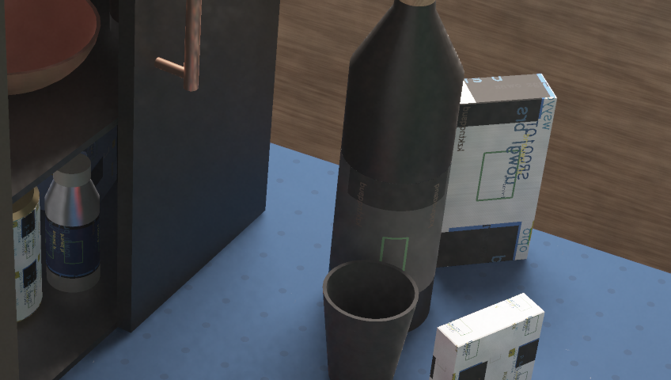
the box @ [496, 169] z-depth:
1.42 m
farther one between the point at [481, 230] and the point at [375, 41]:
The point at [481, 230]
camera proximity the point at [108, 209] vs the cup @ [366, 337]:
The cup @ [366, 337]
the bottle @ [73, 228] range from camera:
1.35 m
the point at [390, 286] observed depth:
1.33 m
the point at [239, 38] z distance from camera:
1.35 m
